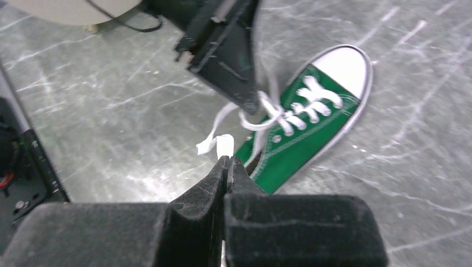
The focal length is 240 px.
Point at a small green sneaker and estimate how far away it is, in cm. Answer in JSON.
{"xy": [307, 122], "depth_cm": 27.0}
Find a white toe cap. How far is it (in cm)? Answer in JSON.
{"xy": [343, 63], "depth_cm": 28.2}
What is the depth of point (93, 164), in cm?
35.3
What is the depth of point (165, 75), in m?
0.363
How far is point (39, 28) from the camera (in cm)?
41.9
